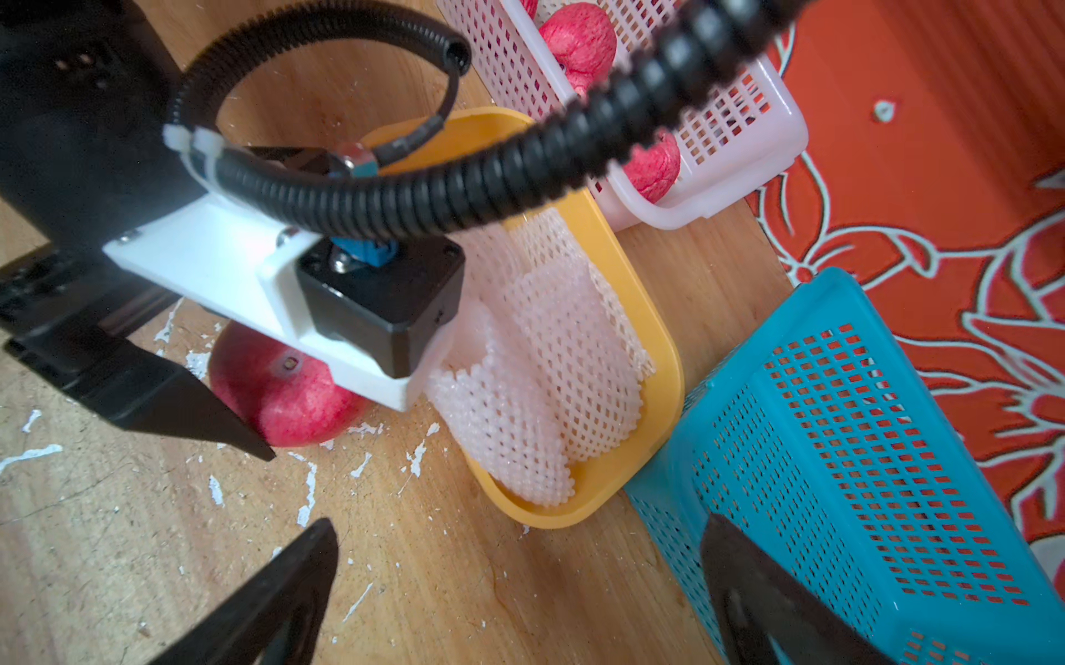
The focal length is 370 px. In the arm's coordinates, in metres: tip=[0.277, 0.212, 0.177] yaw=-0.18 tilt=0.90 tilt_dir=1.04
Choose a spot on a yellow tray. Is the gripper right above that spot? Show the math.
Yellow tray: at (638, 446)
Where the gripper would land: (421, 499)
Gap right in the image ≈ 0.123 m
Gap up in the image ≈ 0.030 m
Image right, in the arm's axes = (cos(yaw), sin(yaw)) = (cos(-0.18), sin(-0.18)) = (0.984, -0.179)
Image up, in the arm's axes = (-sin(yaw), cos(yaw)) = (0.179, 0.984)
Move = gap right · image right + gap up · image up = 0.123 · (0.984, -0.179) + 0.030 · (0.179, 0.984) = (0.126, 0.008) m
Target = tip + move = (0.277, 0.212) + (0.126, 0.008) = (0.403, 0.220) m
Length of the move = √(0.126² + 0.008²) = 0.126 m
Lined up (within 0.02 m)? 0.126 ≥ 0.02, so no
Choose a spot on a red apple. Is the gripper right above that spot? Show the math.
Red apple: at (275, 386)
Where the gripper would land: (421, 499)
Gap right in the image ≈ -0.077 m
Gap up in the image ≈ 0.046 m
Image right, in the arm's axes = (cos(yaw), sin(yaw)) = (cos(-0.18), sin(-0.18)) = (0.984, -0.179)
Image up, in the arm's axes = (-sin(yaw), cos(yaw)) = (0.179, 0.984)
Move = gap right · image right + gap up · image up = -0.077 · (0.984, -0.179) + 0.046 · (0.179, 0.984) = (-0.068, 0.059) m
Target = tip + move = (0.277, 0.212) + (-0.068, 0.059) = (0.209, 0.271) m
Length of the move = √((-0.068)² + 0.059²) = 0.090 m
Lined up (within 0.02 m)? 0.090 ≥ 0.02, so no
